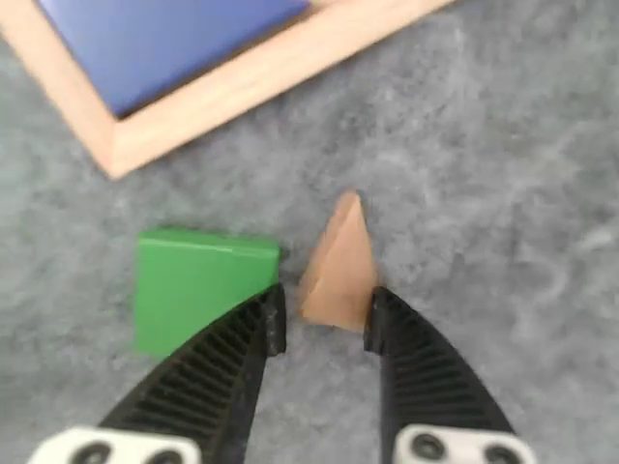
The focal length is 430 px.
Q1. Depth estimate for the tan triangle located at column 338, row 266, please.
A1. 12.1 centimetres

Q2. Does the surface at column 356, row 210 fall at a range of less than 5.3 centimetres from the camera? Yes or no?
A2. no

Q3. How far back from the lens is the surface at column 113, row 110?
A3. 9.9 centimetres

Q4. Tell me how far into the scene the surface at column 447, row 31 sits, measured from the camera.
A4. 10.3 centimetres

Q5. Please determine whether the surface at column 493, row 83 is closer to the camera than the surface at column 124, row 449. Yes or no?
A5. no

